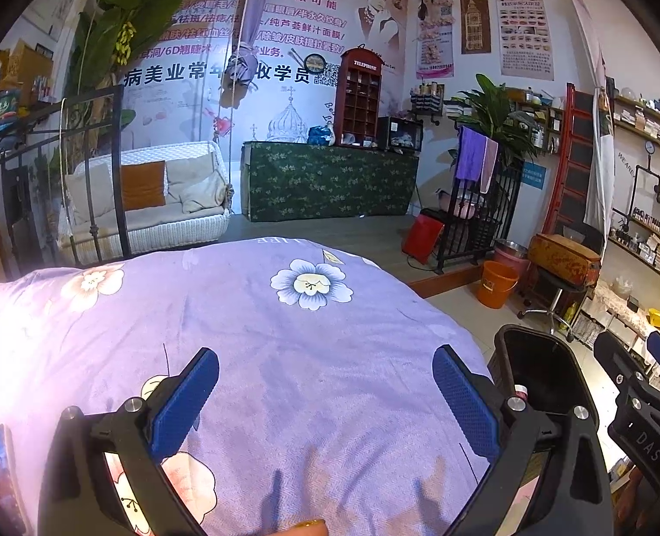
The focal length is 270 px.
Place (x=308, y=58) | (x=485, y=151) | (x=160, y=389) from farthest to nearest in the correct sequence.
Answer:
(x=308, y=58) > (x=485, y=151) > (x=160, y=389)

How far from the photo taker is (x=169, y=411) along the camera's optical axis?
0.210 feet

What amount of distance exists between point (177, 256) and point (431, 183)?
2906mm

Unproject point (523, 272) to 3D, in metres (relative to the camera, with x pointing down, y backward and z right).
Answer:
(0.025, -1.711, 1.528)

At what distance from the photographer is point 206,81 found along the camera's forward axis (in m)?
1.91

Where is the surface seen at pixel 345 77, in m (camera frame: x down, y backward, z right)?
(-2.096, -2.394, 0.175)

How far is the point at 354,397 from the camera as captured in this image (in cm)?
25.2

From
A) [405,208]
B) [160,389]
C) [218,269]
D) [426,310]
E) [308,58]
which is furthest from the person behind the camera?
[405,208]

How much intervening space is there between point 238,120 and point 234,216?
988 millimetres

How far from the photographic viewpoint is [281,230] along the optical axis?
2243 mm

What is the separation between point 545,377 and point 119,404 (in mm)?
772

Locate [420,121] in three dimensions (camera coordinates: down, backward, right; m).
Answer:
(-1.762, -2.742, 1.092)

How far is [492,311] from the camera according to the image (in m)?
1.59

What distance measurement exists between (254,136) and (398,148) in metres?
1.61

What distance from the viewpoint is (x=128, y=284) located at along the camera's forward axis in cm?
39.0

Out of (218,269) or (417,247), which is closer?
(218,269)

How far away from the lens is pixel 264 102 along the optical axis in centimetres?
227.1

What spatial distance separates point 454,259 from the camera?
6.308 feet

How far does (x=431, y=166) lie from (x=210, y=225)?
8.210 feet

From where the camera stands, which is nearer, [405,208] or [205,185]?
[205,185]

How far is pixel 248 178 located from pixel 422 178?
196.9 centimetres

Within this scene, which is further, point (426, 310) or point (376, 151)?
point (376, 151)

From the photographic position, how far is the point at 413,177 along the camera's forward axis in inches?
115.49
